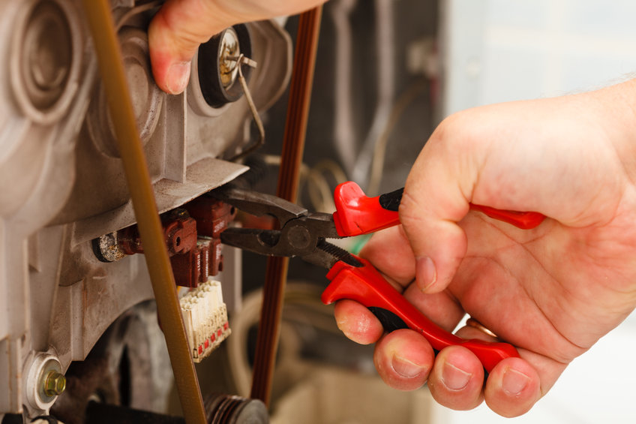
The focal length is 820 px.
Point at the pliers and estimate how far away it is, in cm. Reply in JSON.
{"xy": [349, 265], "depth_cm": 38.0}
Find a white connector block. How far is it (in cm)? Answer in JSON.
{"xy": [205, 318], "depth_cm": 36.4}
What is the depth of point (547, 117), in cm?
35.2
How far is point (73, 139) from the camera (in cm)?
29.9
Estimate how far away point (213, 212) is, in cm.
36.4
